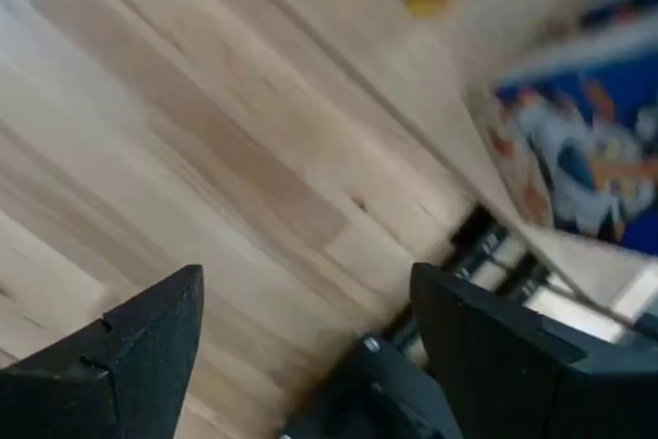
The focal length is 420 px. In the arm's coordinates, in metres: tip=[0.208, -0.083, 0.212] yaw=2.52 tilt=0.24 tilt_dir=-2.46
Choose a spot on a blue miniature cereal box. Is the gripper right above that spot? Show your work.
Blue miniature cereal box: pixel (576, 127)
Spot straight below the gripper: (268, 197)
Error right in the picture ≈ 0.095 m
Error up in the picture ≈ 0.042 m
Picture right, in the arm's axes = (cos(yaw), sin(yaw)) = (cos(2.52), sin(2.52)) = (-0.813, 0.582)
Picture up, in the arm's axes = (-sin(yaw), cos(yaw)) = (-0.582, -0.813)
Move = error right * picture right + error up * picture up = 0.095 * (-0.813, 0.582) + 0.042 * (-0.582, -0.813) = (-0.102, 0.021) m
Target = tip + move = (0.208, -0.083) + (-0.102, 0.021) = (0.106, -0.062) m
Distance to move = sqrt((-0.102)^2 + 0.021^2) = 0.104 m
Lined up (within 0.02 m)? 0.104 >= 0.02, so no
